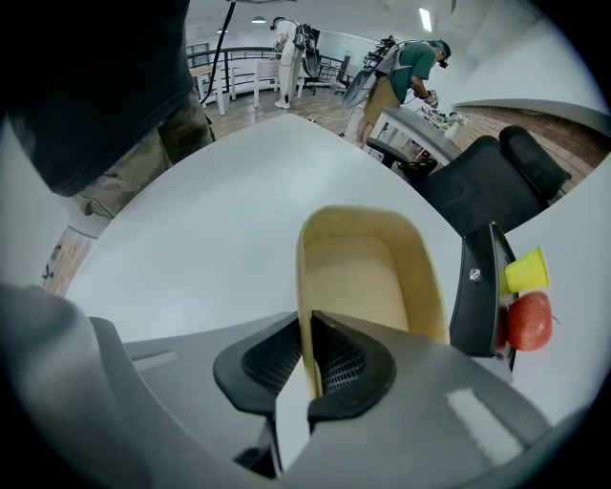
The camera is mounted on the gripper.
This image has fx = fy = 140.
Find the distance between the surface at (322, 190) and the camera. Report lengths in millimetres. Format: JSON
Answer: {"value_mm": 183}
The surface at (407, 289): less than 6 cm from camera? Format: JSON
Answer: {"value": false}
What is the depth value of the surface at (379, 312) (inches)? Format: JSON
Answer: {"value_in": 5.3}
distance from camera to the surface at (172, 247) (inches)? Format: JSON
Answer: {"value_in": 4.7}
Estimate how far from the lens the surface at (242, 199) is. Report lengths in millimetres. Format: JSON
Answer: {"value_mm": 156}
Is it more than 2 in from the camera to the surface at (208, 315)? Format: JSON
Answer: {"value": true}
